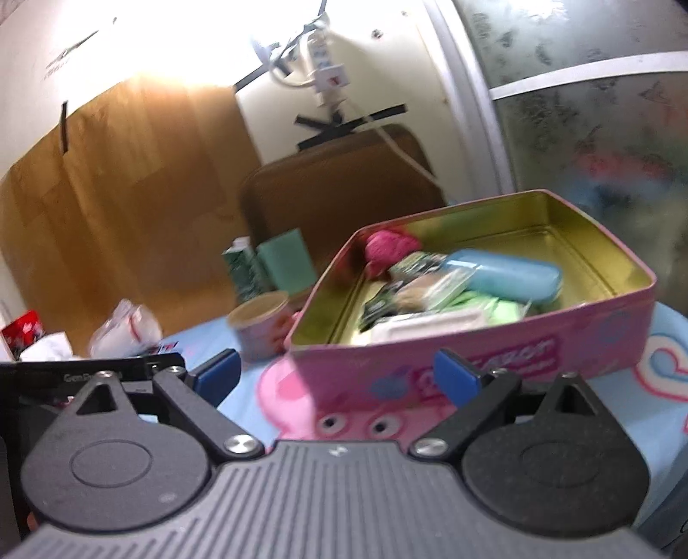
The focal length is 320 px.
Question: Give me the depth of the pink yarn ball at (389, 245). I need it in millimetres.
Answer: about 455 millimetres

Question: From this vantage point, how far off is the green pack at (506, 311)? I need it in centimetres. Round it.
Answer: about 26 centimetres

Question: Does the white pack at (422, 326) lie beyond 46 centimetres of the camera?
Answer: no

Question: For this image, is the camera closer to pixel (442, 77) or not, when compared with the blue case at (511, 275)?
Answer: no

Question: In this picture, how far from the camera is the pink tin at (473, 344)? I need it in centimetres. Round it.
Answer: about 19 centimetres

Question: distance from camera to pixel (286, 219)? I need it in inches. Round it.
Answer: about 23 inches

